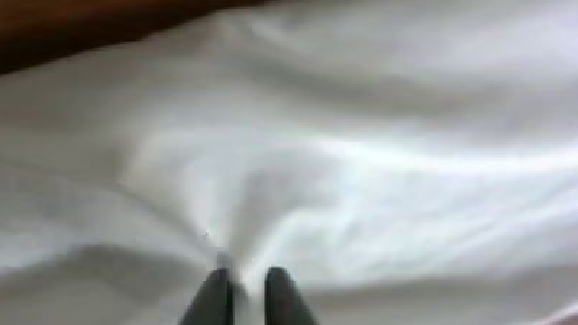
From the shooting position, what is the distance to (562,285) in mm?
205

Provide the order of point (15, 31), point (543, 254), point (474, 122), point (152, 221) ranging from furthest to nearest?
point (543, 254) → point (474, 122) → point (152, 221) → point (15, 31)

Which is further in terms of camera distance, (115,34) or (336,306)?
(336,306)

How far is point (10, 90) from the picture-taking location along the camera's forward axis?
107 millimetres

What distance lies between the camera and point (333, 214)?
15.1 cm

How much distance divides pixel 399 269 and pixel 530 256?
58 millimetres

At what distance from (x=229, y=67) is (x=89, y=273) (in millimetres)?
71

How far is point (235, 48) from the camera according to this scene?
0.395 ft

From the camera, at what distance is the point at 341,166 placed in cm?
14.3

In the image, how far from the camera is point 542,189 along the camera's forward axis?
0.579ft

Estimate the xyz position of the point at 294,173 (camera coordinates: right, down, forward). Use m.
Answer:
(0.001, 0.003, 0.140)

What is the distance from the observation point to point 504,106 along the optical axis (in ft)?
0.509

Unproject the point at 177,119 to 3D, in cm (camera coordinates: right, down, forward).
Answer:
(-2.9, -1.1, 12.1)

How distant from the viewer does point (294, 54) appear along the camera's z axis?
127mm

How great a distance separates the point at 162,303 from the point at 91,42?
81 millimetres

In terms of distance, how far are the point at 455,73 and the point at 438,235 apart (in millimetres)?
58

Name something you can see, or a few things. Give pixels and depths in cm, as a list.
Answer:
- white T-shirt (397,140): 14.4 cm

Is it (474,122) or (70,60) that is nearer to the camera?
(70,60)
